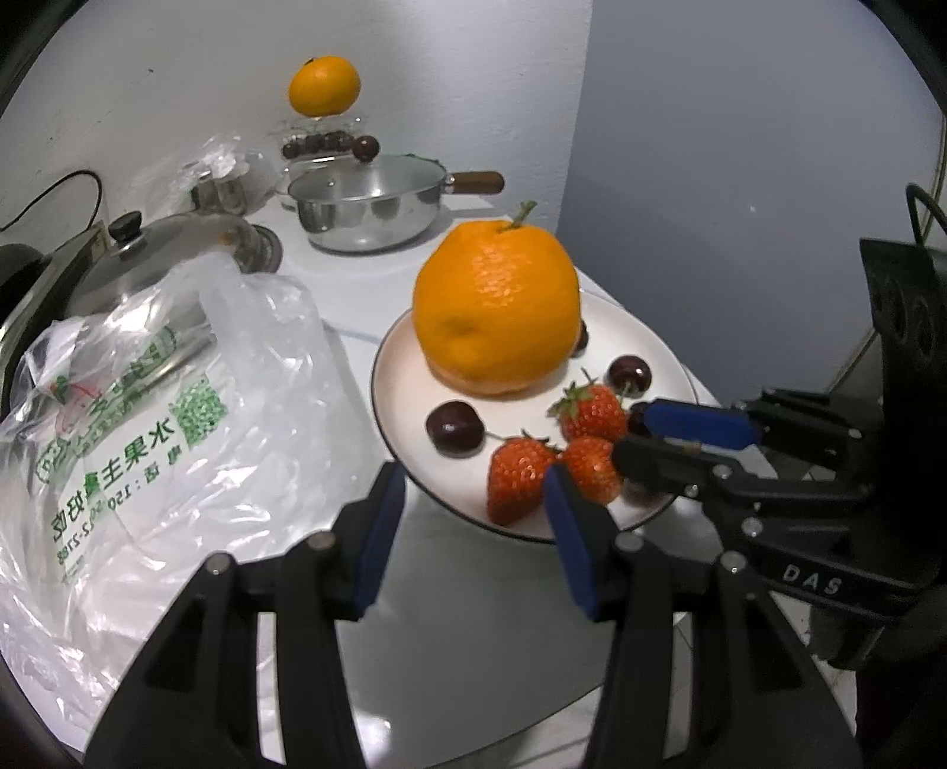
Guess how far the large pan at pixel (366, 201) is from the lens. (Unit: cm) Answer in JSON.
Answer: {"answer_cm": 27.9}
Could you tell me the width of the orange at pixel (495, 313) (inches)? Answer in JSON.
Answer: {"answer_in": 3.3}
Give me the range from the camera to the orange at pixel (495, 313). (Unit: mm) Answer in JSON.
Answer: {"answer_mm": 157}
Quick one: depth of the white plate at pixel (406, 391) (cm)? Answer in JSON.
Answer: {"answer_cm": 19.8}
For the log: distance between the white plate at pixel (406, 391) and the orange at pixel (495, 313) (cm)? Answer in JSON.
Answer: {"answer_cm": 7.1}
